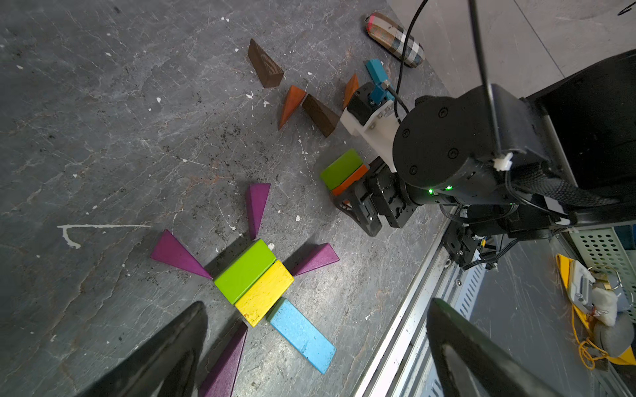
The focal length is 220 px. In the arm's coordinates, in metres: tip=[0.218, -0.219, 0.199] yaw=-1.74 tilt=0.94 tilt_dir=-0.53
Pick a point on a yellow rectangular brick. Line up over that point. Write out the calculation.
Yellow rectangular brick: pixel (255, 303)
Where the gripper would land: (252, 298)
Error right in the picture ≈ 0.003 m
Error up in the picture ≈ -0.005 m
Picture right, in the arm's axes = (cos(yaw), sin(yaw)) = (cos(-1.74), sin(-1.74)) = (-0.168, -0.986)
Picture up, in the arm's axes = (-sin(yaw), cos(yaw)) = (0.986, -0.168)
Move = error right × picture right + error up × picture up = 0.003 × (-0.168, -0.986) + (-0.005) × (0.986, -0.168) = (-0.005, -0.002) m
Goal = tip + move = (0.218, -0.219) + (-0.005, -0.002) = (0.213, -0.221) m
Length of the move = √((-0.005)² + (-0.002)²) = 0.005 m
Lined up before moving (within 0.02 m)? 0.005 < 0.02, so yes
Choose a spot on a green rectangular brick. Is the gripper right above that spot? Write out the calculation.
Green rectangular brick: pixel (255, 261)
Where the gripper would land: (252, 298)
Error right in the picture ≈ -0.001 m
Error up in the picture ≈ 0.034 m
Picture right, in the arm's axes = (cos(yaw), sin(yaw)) = (cos(-1.74), sin(-1.74)) = (-0.168, -0.986)
Picture up, in the arm's axes = (-sin(yaw), cos(yaw)) = (0.986, -0.168)
Move = error right × picture right + error up × picture up = -0.001 × (-0.168, -0.986) + 0.034 × (0.986, -0.168) = (0.034, -0.005) m
Goal = tip + move = (0.218, -0.219) + (0.034, -0.005) = (0.252, -0.224) m
Length of the move = √(0.034² + (-0.005)²) = 0.034 m
Lined up (within 0.02 m)? 0.034 ≥ 0.02, so no
